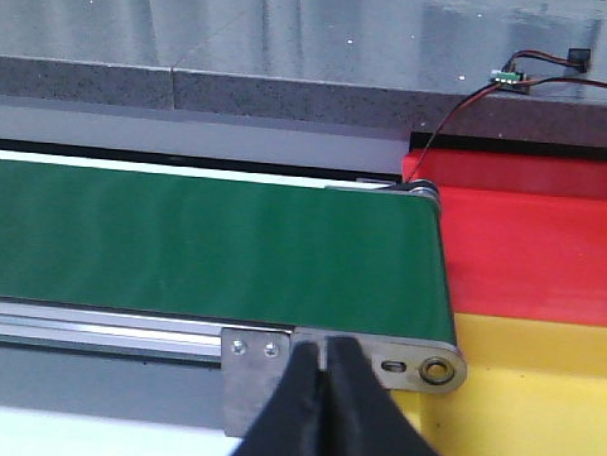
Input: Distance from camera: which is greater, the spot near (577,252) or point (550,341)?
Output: The spot near (577,252).
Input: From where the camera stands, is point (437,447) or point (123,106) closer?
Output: Point (437,447).
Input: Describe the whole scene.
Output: A flat green belt in a metal frame runs in from the left and ends near the middle of the view, with a red area and a yellow area to its right. Behind it is a grey speckled stone-like surface, where thin red and black wires join a small green board. A blurry dark gripper reaches in from the bottom.
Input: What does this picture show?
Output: A green conveyor belt with a metal frame sits beside red and yellow areas, with a dark gripper in the foreground.
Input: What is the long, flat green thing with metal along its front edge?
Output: A conveyor belt
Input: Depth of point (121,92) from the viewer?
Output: Roughly 0.573 meters.
